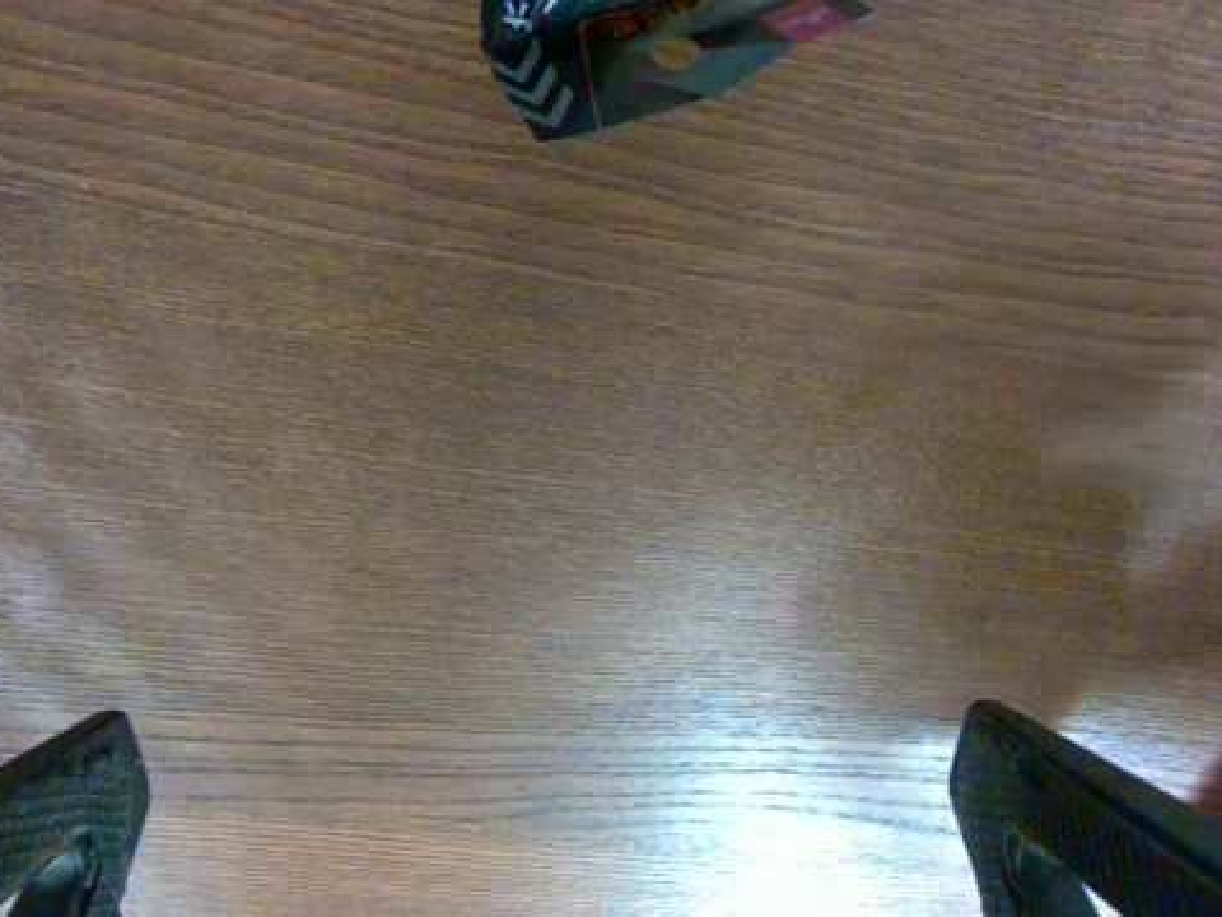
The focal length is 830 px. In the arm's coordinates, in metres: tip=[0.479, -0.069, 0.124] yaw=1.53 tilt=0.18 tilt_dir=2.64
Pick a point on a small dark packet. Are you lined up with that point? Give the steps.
Small dark packet: pixel (599, 62)
Where the gripper would land: (512, 441)
Gap right in the picture ≈ 0.017 m
Gap up in the picture ≈ 0.089 m
Picture right, in the arm's axes = (cos(yaw), sin(yaw)) = (cos(1.53), sin(1.53)) = (0.041, 0.999)
Picture up, in the arm's axes = (-sin(yaw), cos(yaw)) = (-0.999, 0.041)
Move = gap right * picture right + gap up * picture up = 0.017 * (0.041, 0.999) + 0.089 * (-0.999, 0.041) = (-0.088, 0.021) m
Goal = tip + move = (0.479, -0.069) + (-0.088, 0.021) = (0.391, -0.048) m
Distance to move = sqrt((-0.088)^2 + 0.021^2) = 0.090 m
Lined up (within 0.02 m)? 0.090 >= 0.02, so no
